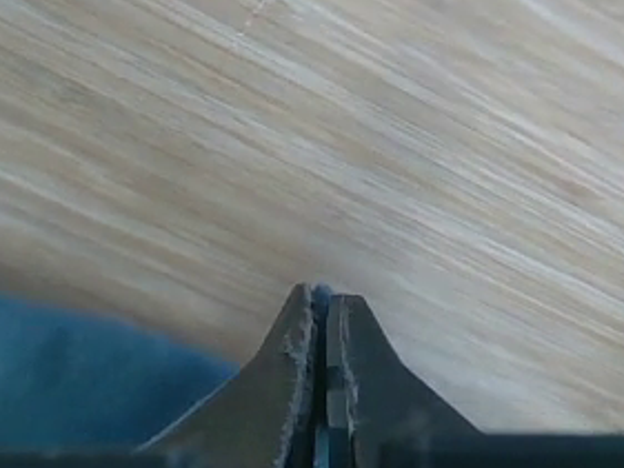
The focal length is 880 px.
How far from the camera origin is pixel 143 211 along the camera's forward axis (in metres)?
0.209

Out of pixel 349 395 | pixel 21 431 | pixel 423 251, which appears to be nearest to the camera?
pixel 349 395

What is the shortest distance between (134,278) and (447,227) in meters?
0.080

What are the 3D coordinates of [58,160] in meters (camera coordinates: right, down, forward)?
(-0.058, -0.017, 0.203)

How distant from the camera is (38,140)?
0.663ft

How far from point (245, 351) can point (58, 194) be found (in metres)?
0.059

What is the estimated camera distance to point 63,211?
0.205m

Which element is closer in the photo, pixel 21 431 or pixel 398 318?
pixel 21 431

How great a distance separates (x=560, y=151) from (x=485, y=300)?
4.5 cm

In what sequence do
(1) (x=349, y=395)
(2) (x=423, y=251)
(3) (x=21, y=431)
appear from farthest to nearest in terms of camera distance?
(2) (x=423, y=251) > (3) (x=21, y=431) > (1) (x=349, y=395)

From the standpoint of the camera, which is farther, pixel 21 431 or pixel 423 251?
pixel 423 251

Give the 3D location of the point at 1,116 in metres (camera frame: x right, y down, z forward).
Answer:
(-0.070, -0.027, 0.200)

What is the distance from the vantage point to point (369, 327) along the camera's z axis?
128 millimetres

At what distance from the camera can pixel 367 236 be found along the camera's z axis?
0.221 m

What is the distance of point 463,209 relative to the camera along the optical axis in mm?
226

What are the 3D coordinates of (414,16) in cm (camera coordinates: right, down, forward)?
(2.6, -5.5, 21.8)

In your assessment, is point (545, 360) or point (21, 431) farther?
point (545, 360)

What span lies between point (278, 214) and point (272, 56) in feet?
0.126

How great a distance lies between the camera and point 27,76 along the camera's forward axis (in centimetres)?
20.0

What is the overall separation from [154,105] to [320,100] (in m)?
0.040

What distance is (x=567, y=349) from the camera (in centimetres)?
23.7

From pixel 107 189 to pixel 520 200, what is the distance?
10.6 cm

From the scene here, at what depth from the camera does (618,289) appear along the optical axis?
0.238 m
